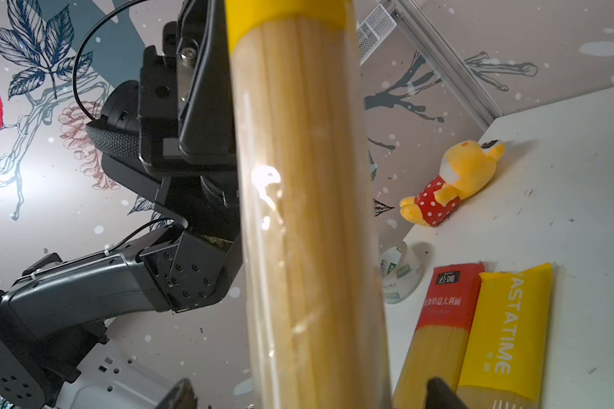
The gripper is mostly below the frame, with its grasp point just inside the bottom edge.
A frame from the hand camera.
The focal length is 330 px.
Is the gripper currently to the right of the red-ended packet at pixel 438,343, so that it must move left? No
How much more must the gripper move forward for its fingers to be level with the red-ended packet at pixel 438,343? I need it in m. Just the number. 0.24
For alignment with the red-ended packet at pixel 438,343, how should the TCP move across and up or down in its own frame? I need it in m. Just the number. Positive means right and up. 0.17, -0.26
